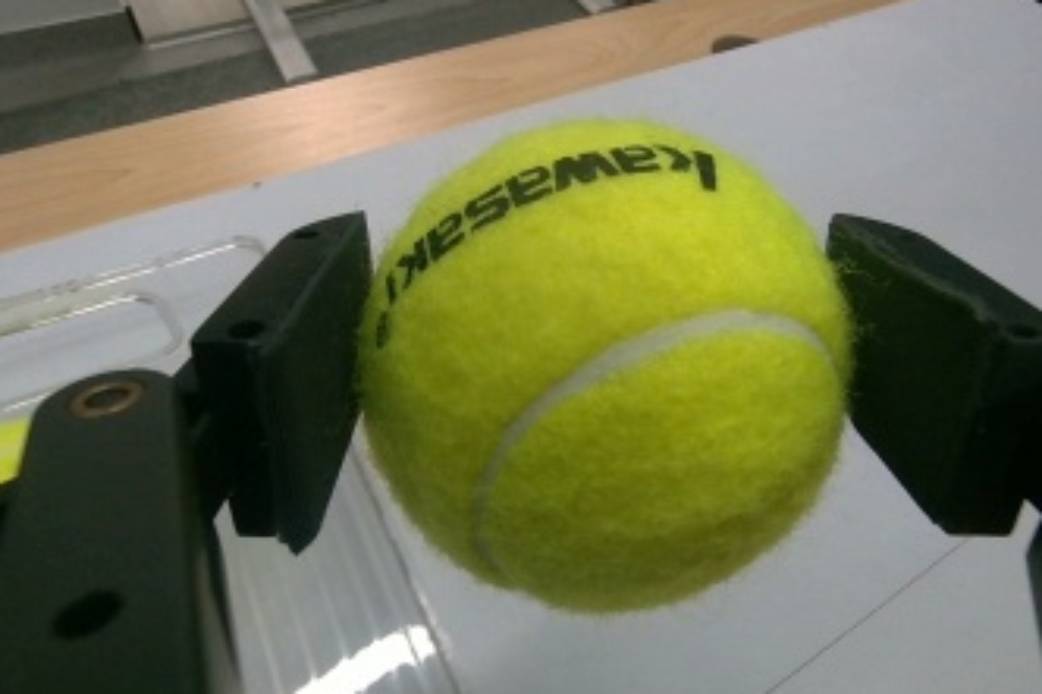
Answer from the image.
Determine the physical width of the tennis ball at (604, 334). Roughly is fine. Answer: 7 centimeters
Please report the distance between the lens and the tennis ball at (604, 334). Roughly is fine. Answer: 8 centimeters
